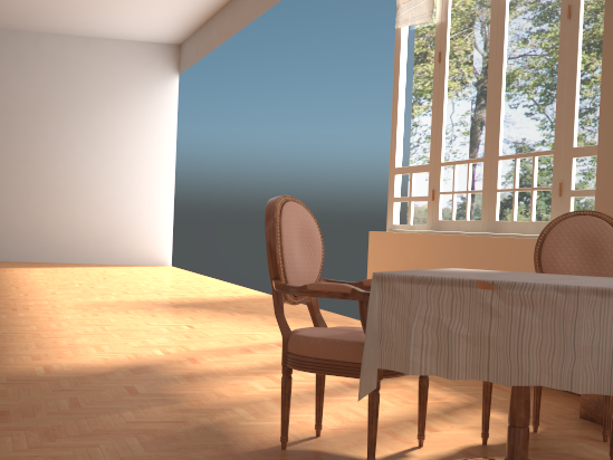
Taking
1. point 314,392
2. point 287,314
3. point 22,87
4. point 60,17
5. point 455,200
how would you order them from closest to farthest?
point 314,392, point 455,200, point 287,314, point 60,17, point 22,87

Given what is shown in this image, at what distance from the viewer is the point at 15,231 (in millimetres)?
16996

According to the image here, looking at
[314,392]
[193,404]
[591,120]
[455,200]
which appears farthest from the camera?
[455,200]

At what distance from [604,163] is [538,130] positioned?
154 centimetres

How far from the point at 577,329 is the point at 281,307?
3.73 feet

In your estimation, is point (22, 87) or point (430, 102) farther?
point (22, 87)

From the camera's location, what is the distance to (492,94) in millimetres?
6477

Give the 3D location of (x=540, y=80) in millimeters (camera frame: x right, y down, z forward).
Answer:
(1384, -880, 5946)

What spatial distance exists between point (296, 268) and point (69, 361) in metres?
2.35

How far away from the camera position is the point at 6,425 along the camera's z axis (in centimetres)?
375

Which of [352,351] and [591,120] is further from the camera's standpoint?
[591,120]

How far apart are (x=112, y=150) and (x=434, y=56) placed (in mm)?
11067

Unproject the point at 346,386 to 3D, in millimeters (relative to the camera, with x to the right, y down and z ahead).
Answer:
(206, 807, 5088)

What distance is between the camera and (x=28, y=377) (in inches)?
192

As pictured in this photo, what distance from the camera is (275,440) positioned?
373cm

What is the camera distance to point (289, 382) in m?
3.58

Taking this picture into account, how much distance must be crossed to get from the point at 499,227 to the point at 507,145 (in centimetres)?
51

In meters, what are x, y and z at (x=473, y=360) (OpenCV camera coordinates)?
(0.50, 0.39, 3.00)

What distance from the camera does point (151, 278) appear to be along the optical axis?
45.3 ft

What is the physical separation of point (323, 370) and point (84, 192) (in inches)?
573

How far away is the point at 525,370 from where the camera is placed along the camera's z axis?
9.58ft

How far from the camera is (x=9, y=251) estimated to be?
1696 cm

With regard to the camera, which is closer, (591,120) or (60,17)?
(591,120)
